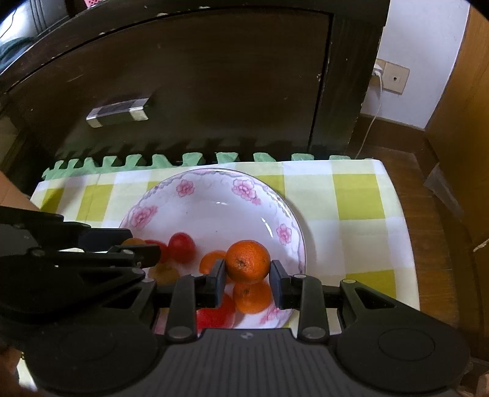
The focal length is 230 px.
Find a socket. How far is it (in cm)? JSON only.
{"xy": [394, 75], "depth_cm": 46.0}
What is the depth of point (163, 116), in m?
0.24
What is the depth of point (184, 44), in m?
0.16
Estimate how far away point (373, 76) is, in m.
0.48
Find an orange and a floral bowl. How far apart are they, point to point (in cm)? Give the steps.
Orange: pixel (247, 258), depth ≈ 13.8 cm
Floral bowl: pixel (221, 207), depth ≈ 23.7 cm
Difference across the image ≈ 4.2 cm
Depth difference = 23.7 - 13.8 = 9.9 cm
Total distance = √(difference across the image² + depth difference²) = √(4.2² + 9.9²) = 10.8 cm
